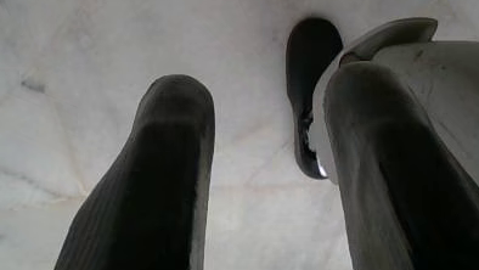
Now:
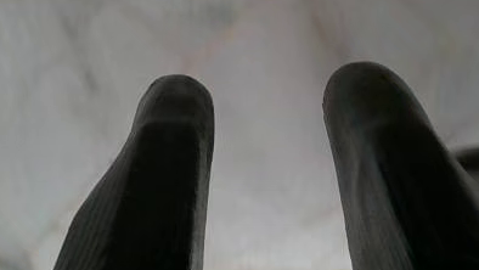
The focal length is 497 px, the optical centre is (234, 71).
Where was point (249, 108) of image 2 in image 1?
[174, 19]
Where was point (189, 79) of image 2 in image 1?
on the gripper
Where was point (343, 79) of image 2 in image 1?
on the gripper
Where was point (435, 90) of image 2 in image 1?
out of view
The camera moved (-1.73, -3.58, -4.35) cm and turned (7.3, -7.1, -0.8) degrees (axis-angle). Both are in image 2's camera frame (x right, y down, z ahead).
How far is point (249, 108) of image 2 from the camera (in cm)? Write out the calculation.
Match in image 1: (174, 19)
Lens distortion: small
Corrected for the turn = (174, 19) rotated by (-7.3, 7.1, 0.8) degrees = (236, 82)
Disparity in y = 82 - 108 = -26 px
Pixels from centre = 82 - 71 = 11 px
Depth = (focal length * move down - pixels from centre * move ahead) / disparity = (497 * (-3.58) - 11 * (-4.35)) / (-26) = (-1779.26 - (-47.85)) / (-26) = -1731.41 / (-26) = 66.6 cm
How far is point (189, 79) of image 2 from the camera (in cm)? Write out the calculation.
Match in image 1: it moves with the camera, so can't triangulate
Estimated depth ~ 9.4 cm
